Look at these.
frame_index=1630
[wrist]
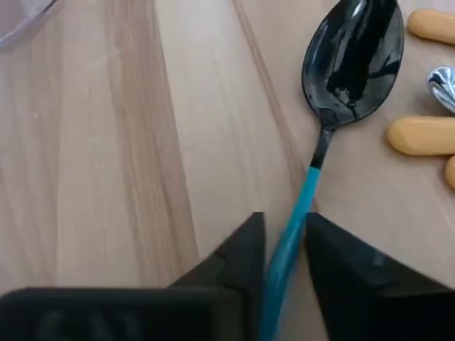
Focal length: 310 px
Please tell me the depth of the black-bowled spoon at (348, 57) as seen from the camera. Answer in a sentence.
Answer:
The estimated depth of the black-bowled spoon at (348, 57) from the camera is 0.110 m.
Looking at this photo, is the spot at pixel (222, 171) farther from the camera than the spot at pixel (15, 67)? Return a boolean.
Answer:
false
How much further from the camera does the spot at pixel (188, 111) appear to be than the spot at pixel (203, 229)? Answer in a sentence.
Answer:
Seen from the camera, the spot at pixel (188, 111) lies further off than the spot at pixel (203, 229) by about 0.021 m.
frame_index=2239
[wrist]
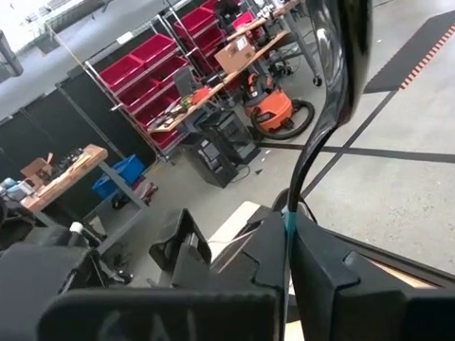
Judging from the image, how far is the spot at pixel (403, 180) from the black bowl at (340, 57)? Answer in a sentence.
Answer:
The spot at pixel (403, 180) and the black bowl at (340, 57) are 1.944 m apart.
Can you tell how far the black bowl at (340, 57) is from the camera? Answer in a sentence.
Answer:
Seen from the camera, the black bowl at (340, 57) lies at a depth of 0.073 m.
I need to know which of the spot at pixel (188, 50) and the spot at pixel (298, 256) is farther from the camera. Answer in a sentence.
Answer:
Of the spot at pixel (188, 50) and the spot at pixel (298, 256), the more remote from the camera is the spot at pixel (188, 50).
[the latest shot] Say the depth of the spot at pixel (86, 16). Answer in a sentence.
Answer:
The spot at pixel (86, 16) has a depth from the camera of 4.295 m.
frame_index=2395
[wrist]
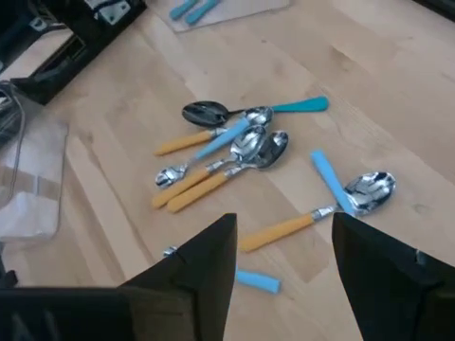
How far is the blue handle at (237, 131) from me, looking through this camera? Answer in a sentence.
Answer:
The blue handle at (237, 131) lies at roughly 0.413 m from the camera.
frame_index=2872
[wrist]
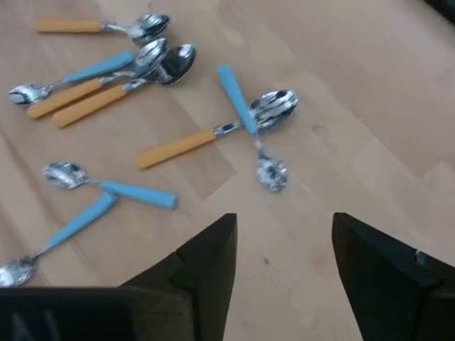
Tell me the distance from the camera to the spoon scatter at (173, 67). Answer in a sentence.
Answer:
Seen from the camera, the spoon scatter at (173, 67) lies at a depth of 0.353 m.
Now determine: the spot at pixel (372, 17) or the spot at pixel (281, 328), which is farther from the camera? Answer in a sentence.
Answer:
Out of the spot at pixel (372, 17) and the spot at pixel (281, 328), the one further from the camera is the spot at pixel (372, 17).
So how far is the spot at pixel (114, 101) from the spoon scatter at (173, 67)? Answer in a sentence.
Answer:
The Euclidean distance from the spot at pixel (114, 101) to the spoon scatter at (173, 67) measures 0.086 m.
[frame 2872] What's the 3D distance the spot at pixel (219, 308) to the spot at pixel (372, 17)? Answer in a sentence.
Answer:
A string stretched from the spot at pixel (219, 308) to the spot at pixel (372, 17) would measure 0.387 m.
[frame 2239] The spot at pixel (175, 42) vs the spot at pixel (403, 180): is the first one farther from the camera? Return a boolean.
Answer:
true
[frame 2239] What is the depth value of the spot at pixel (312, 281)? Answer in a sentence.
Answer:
The depth at the spot at pixel (312, 281) is 0.071 m.
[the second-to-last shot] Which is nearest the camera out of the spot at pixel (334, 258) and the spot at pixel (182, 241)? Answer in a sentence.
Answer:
Comparing the spot at pixel (334, 258) and the spot at pixel (182, 241), the smaller distance from the camera belongs to the spot at pixel (334, 258).
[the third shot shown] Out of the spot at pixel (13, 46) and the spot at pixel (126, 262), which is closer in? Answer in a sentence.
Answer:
Of the two, the spot at pixel (13, 46) and the spot at pixel (126, 262), the one nearest the camera is the spot at pixel (126, 262).
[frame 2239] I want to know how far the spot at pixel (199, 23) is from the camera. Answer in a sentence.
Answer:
Seen from the camera, the spot at pixel (199, 23) lies at a depth of 4.524 m.
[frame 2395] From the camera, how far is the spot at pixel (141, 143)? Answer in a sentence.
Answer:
The spot at pixel (141, 143) is at a depth of 0.494 m.
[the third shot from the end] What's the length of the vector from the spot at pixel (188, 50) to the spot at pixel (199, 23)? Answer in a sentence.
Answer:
The segment joining the spot at pixel (188, 50) and the spot at pixel (199, 23) has a length of 0.447 m.
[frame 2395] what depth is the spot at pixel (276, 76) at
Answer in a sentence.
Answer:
The spot at pixel (276, 76) sits 0.431 m from the camera.
